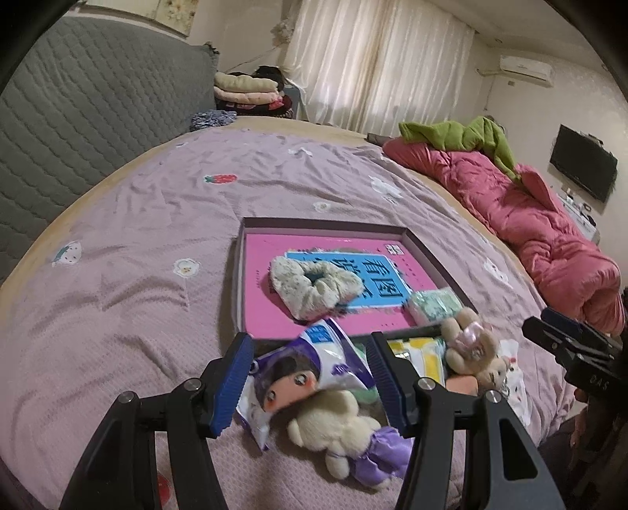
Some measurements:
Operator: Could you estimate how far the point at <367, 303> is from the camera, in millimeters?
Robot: 295 mm
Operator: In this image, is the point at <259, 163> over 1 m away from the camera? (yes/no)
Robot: no
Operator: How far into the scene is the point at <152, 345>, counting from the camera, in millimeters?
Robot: 179 mm
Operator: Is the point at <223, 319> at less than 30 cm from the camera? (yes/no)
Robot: yes
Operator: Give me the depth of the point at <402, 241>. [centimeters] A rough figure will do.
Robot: 44 cm
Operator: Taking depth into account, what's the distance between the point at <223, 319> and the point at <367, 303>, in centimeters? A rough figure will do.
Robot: 17 cm
